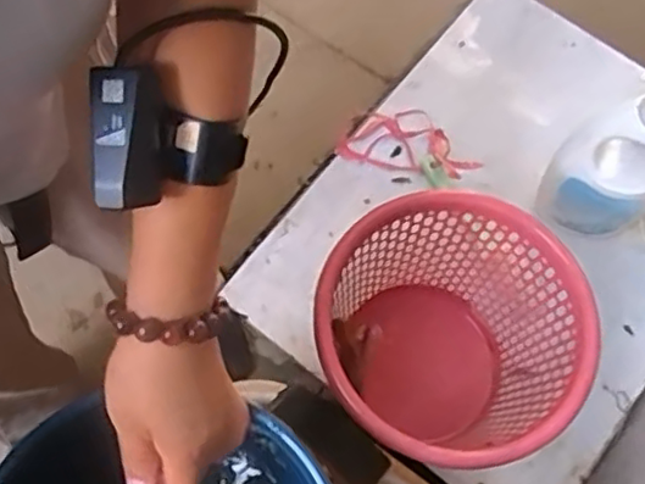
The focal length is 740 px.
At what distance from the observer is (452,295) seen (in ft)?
2.847

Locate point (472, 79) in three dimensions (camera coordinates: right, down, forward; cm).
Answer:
(19.7, -21.4, 98.6)

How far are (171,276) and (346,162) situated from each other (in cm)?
54.8

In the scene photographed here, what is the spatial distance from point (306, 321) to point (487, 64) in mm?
427

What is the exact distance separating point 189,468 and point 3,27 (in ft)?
0.921

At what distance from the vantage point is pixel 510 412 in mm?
747

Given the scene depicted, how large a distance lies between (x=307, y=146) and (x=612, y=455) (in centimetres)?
79.7

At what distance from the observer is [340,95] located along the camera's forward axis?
57.04 inches

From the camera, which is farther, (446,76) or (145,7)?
(446,76)

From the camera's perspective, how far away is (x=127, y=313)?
420mm

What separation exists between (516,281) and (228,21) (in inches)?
18.41

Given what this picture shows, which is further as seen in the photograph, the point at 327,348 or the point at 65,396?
the point at 65,396

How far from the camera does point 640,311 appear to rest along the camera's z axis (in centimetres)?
88.0

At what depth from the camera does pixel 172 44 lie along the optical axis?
37.4 cm

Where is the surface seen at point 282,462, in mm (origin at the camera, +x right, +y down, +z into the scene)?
(-35, 191, 639)

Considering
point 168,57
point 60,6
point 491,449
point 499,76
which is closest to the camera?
point 60,6

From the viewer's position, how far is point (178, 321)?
41.5 cm

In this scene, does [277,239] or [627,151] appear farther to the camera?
[277,239]

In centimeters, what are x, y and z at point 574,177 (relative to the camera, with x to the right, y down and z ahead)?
(27.2, -7.0, 81.1)

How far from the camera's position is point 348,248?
0.672 m

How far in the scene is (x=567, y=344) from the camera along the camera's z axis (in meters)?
0.681

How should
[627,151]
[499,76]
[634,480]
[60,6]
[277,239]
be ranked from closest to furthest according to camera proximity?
[60,6]
[634,480]
[627,151]
[277,239]
[499,76]

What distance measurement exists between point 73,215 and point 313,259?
324 mm
